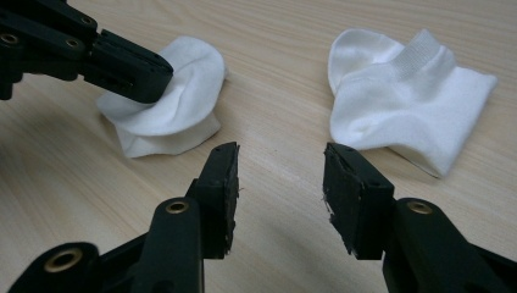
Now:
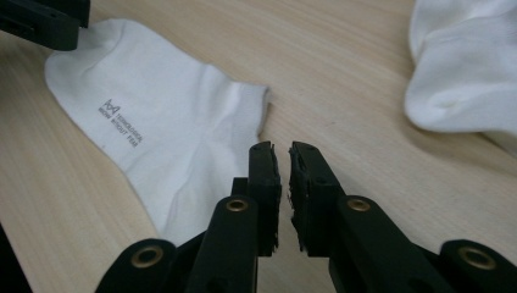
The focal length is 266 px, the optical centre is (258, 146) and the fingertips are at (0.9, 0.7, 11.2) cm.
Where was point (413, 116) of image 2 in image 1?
[338, 139]
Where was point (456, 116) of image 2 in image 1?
[369, 136]
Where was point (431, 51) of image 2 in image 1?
[344, 88]
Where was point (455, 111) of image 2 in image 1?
[368, 133]
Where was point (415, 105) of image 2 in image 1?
[338, 130]
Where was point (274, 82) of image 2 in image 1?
[224, 121]
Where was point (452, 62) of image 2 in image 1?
[361, 96]
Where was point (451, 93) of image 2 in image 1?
[365, 119]
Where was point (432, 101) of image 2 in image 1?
[351, 127]
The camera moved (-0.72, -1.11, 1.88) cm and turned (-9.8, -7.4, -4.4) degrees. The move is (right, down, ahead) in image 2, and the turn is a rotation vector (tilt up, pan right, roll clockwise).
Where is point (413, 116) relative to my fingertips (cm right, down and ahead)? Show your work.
Match in image 1: (338, 139)
Lens distortion: small
Without the rotation = (338, 139) rotated by (9.8, 7.4, 4.4) degrees = (381, 99)
Shift in x = 381 - 413 = -32 px
Pixels from centre = 381 - 258 = 123 px
Depth = (focal length * move right - pixels from centre * move ahead) / shift = (266 * (-0.72) - 123 * 1.88) / (-32) = (-191.52 - 231.24) / (-32) = -422.76 / (-32) = 13.2 cm
Right of the camera = (x - centre x) * depth / focal length = (413 - 258) * 13.2 / 266 = 7.7 cm
Down from the camera = (y - centre y) * depth / focal length = (116 - 146) * 13.2 / 266 = -1.5 cm
From the fingertips = (right, down, depth) - fingertips = (7.7, -1.5, 13.2) - (0.9, 0.7, 11.2) = (6.8, -2.2, 2.0) cm
Between the fingers? no
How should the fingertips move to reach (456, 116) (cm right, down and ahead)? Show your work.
Match in image 1: (369, 136)
Lens distortion: small
Without the rotation = (369, 136) rotated by (9.8, 7.4, 4.4) degrees = (417, 98)
Shift in x = 417 - 456 = -39 px
Pixels from centre = 417 - 258 = 159 px
Depth = (focal length * move right - pixels from centre * move ahead) / shift = (266 * (-0.72) - 159 * 1.88) / (-39) = (-191.52 - 298.92) / (-39) = -490.44 / (-39) = 12.6 cm
Right of the camera = (x - centre x) * depth / focal length = (456 - 258) * 12.6 / 266 = 9.4 cm
Down from the camera = (y - centre y) * depth / focal length = (116 - 146) * 12.6 / 266 = -1.4 cm
From the fingertips = (right, down, depth) - fingertips = (9.4, -1.4, 12.6) - (0.9, 0.7, 11.2) = (8.5, -2.1, 1.4) cm
Between the fingers? no
